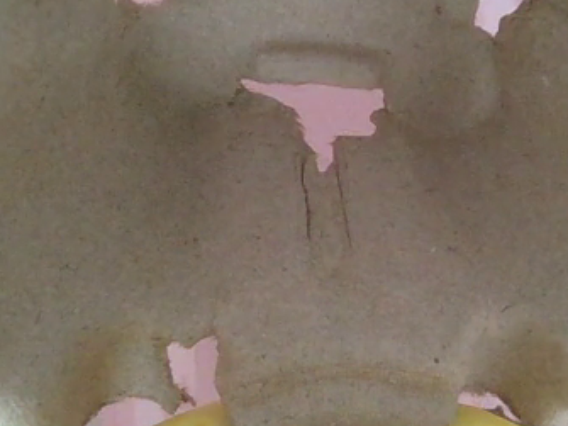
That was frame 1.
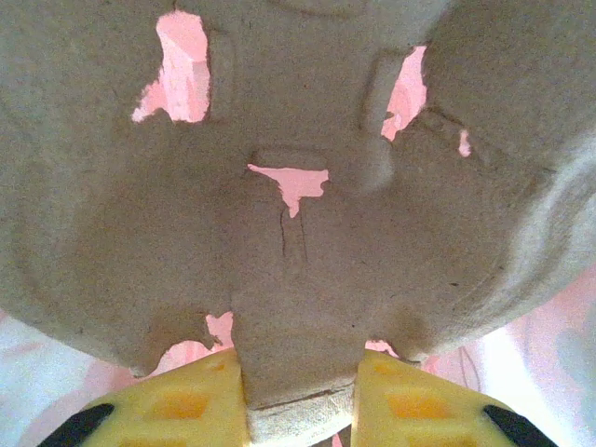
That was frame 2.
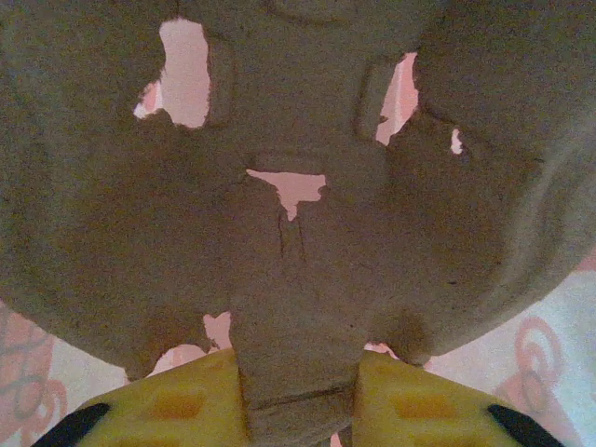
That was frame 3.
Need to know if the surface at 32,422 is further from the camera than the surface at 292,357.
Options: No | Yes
Yes

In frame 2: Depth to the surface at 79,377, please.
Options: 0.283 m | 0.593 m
0.283 m

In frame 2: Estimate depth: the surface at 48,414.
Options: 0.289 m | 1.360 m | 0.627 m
0.289 m

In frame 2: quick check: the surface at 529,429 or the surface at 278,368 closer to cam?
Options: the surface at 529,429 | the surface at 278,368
the surface at 529,429

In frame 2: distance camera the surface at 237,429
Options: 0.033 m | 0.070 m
0.070 m

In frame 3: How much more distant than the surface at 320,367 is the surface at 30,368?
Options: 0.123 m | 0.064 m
0.123 m

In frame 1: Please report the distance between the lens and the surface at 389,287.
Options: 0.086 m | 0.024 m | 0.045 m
0.086 m

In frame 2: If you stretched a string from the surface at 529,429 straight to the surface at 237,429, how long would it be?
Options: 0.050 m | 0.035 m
0.050 m

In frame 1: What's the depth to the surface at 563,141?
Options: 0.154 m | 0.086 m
0.086 m

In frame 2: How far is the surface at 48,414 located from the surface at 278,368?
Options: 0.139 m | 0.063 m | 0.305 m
0.305 m

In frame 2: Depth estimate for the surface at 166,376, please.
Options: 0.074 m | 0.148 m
0.074 m

